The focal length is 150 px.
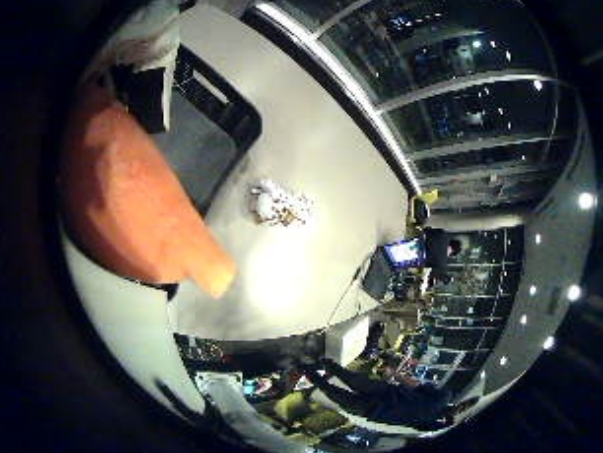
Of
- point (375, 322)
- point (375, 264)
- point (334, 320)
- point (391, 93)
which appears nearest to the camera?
point (334, 320)

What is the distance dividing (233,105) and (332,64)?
1.620m

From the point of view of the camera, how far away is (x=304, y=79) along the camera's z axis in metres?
0.382

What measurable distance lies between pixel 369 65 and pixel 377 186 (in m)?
1.696

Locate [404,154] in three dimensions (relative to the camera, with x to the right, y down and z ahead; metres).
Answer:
(1.998, -1.315, 2.191)

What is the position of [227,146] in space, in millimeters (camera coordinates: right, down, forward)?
(-184, -178, 304)

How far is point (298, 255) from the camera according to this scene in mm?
471

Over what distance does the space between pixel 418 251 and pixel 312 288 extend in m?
0.658

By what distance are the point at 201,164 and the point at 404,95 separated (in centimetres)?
220.9

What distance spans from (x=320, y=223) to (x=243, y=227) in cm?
25.6

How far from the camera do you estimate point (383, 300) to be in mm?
898

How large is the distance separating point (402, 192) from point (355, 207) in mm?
775

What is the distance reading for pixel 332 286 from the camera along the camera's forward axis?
0.579 m

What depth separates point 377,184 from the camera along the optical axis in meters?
0.751

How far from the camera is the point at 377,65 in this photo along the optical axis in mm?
906

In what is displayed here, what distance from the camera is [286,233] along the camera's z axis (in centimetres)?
44.0

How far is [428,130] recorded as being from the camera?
1534 mm

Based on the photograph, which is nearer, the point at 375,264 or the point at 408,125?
the point at 375,264

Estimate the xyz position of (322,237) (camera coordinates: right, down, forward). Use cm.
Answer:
(7.1, 3.9, 52.4)

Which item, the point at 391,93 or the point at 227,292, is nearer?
the point at 227,292

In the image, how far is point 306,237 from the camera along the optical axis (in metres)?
0.483

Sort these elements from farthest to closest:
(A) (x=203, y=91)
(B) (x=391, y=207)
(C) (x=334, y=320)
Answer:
(B) (x=391, y=207) → (C) (x=334, y=320) → (A) (x=203, y=91)

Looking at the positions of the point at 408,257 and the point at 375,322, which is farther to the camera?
the point at 375,322
